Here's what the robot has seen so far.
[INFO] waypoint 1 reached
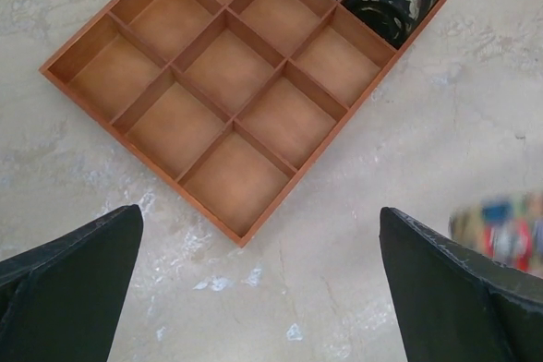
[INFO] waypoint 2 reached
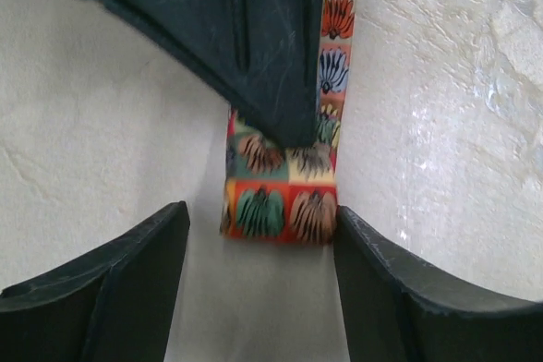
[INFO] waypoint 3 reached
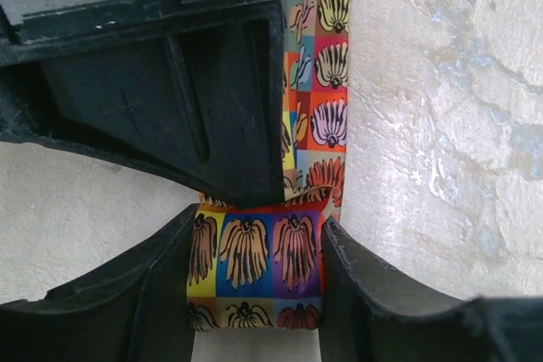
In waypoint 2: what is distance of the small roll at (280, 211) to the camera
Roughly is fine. 5in
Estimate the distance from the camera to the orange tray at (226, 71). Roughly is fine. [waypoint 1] 17in
